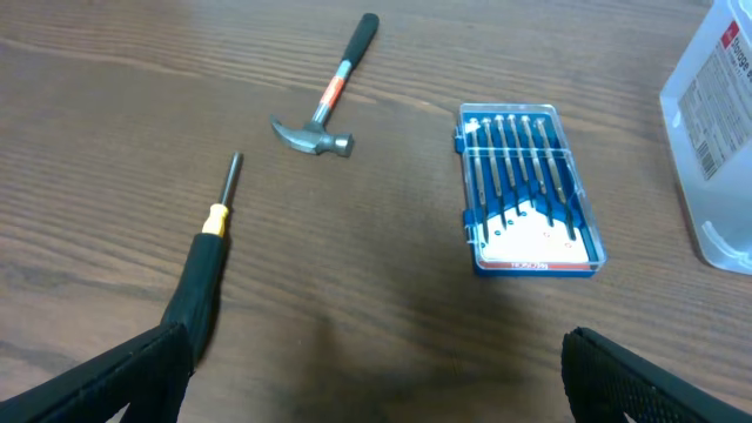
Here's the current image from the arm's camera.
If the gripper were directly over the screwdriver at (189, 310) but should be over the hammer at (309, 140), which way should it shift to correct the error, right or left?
right

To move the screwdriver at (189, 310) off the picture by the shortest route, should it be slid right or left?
left

